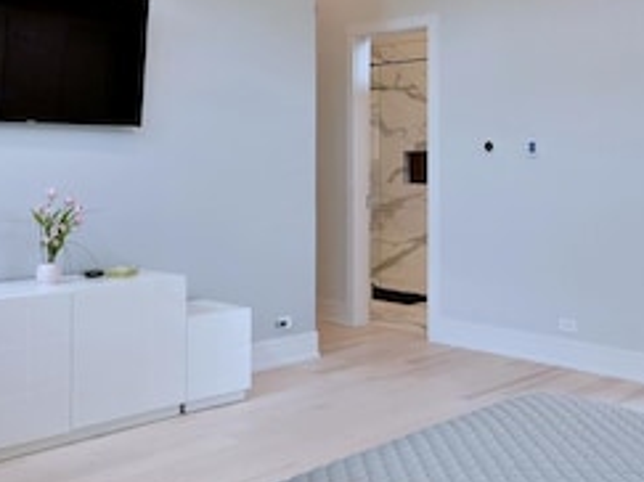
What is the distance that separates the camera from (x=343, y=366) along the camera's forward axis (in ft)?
17.2

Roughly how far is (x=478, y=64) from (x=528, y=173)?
83cm

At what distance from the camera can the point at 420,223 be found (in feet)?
24.9

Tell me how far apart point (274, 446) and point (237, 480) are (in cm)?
43

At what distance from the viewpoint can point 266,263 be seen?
5128 millimetres

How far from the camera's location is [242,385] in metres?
4.46

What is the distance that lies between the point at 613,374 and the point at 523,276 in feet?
2.63

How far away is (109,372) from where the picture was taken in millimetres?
3871

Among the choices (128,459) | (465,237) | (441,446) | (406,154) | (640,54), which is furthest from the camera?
(406,154)

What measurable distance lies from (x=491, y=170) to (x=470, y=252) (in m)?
0.59

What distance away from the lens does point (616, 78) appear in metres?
4.90

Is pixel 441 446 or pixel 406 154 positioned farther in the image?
pixel 406 154

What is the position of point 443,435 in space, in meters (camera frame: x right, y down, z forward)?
(0.30, 0.47, 2.10)

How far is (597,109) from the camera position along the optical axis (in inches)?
196

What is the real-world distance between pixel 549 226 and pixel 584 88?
2.93 ft

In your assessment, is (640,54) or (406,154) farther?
(406,154)

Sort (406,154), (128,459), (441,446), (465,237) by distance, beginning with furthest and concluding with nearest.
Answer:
(406,154) > (465,237) > (128,459) > (441,446)

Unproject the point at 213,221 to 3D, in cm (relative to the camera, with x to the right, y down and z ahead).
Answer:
(-65, -13, 482)

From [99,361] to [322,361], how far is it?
1.86m

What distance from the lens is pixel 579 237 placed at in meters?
5.15

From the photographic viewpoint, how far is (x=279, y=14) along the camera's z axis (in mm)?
5064

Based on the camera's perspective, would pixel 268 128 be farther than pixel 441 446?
Yes

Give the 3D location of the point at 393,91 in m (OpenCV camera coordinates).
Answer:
(0.67, -1.45, 7.68)
